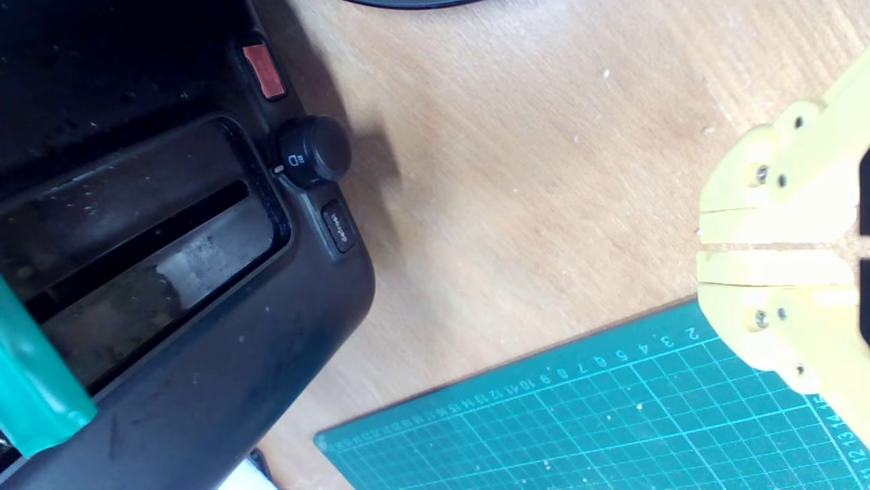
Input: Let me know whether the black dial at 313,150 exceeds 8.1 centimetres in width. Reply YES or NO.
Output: NO
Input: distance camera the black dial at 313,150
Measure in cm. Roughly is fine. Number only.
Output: 30
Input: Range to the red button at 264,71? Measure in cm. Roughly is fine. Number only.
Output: 30
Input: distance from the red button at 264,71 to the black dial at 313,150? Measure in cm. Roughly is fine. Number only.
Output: 6
